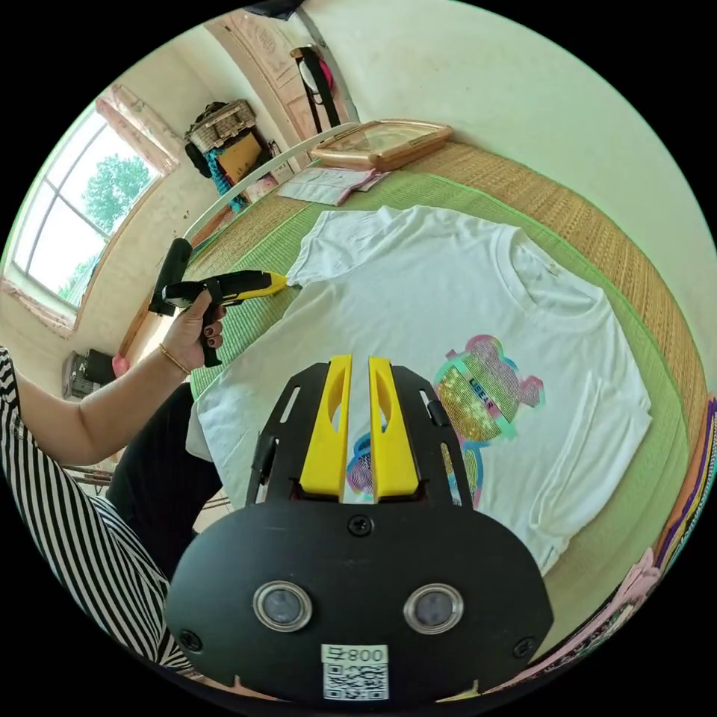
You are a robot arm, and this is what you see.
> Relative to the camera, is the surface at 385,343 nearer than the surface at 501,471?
No
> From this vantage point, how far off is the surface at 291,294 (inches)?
Roughly 13.6 inches
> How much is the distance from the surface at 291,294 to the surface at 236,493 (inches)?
Roughly 13.5 inches
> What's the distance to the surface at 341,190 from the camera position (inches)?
Roughly 15.3 inches
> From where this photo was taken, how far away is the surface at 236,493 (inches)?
Roughly 10.0 inches
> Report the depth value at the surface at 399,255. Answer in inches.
Roughly 12.0 inches
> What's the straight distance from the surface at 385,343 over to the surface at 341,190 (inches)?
Roughly 15.8 inches
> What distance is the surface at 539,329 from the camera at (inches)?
Roughly 8.5 inches
